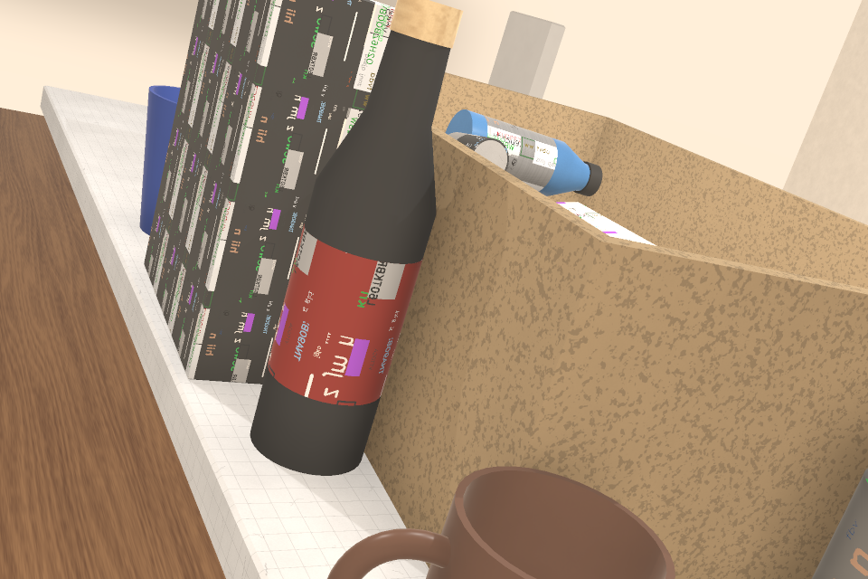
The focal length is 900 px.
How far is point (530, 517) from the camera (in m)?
0.349
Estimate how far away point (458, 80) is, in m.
0.912
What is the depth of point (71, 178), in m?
0.866
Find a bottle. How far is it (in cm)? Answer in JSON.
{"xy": [358, 259], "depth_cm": 41.2}
